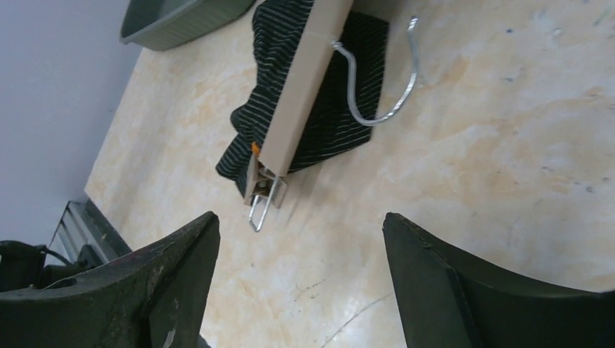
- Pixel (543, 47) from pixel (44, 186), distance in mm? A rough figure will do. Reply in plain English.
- Close to 843mm.
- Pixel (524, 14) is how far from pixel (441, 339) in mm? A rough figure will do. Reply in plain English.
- Estimated: 210mm.
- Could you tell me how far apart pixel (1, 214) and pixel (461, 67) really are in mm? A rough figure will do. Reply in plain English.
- Around 832mm, point to point.
